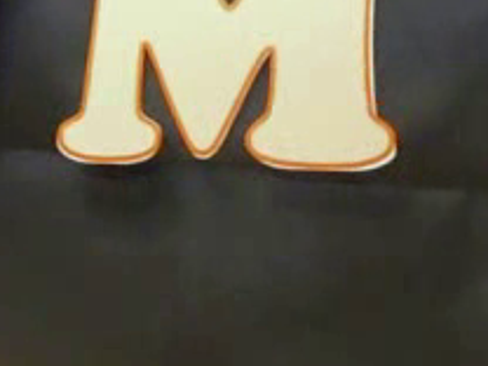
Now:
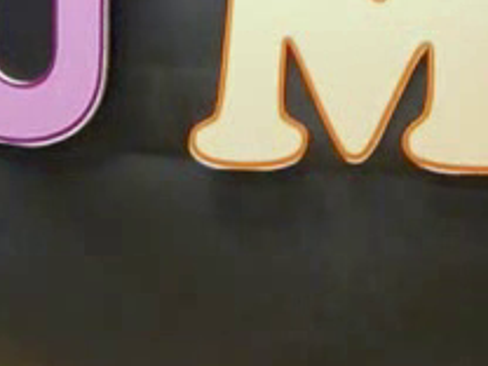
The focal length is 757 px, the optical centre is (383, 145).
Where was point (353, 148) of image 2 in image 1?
[201, 145]
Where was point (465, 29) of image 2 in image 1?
[306, 34]
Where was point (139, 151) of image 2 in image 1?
[17, 146]
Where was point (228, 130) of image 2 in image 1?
[91, 127]
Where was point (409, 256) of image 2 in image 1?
[257, 248]
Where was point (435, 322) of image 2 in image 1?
[277, 310]
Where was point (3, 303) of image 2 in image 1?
out of view
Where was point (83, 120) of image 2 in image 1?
out of view
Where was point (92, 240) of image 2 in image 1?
out of view
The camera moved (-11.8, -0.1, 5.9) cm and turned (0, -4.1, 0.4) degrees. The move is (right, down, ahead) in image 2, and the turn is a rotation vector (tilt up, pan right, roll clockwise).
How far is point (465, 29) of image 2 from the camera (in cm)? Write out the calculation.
Same point in image 1: (306, 34)
Lens distortion: too large to triangulate
Depth by eye ~ 81.3 cm
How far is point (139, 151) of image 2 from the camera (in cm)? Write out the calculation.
Same point in image 1: (17, 146)
Lens distortion: too large to triangulate
Depth by eye ~ 86.2 cm
